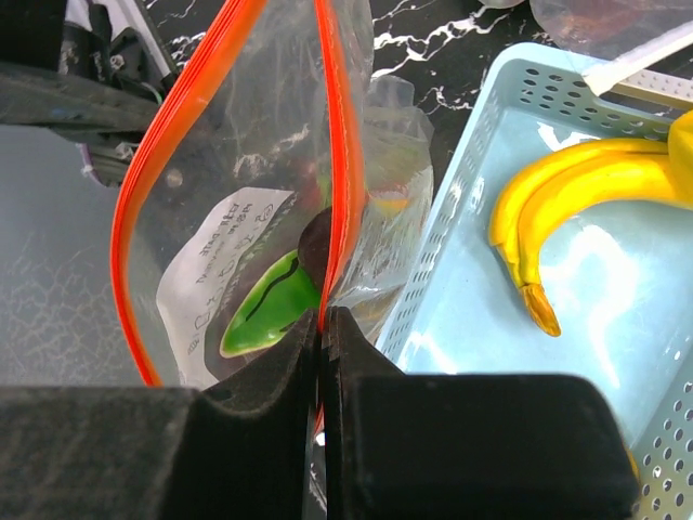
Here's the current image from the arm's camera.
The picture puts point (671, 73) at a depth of 304 mm.
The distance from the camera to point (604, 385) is 323 mm.
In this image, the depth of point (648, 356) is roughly 313 mm.
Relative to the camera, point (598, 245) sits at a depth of 321 mm.
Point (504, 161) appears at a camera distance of 340 mm.
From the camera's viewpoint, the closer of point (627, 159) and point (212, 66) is point (212, 66).
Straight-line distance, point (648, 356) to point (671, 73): 207 mm.
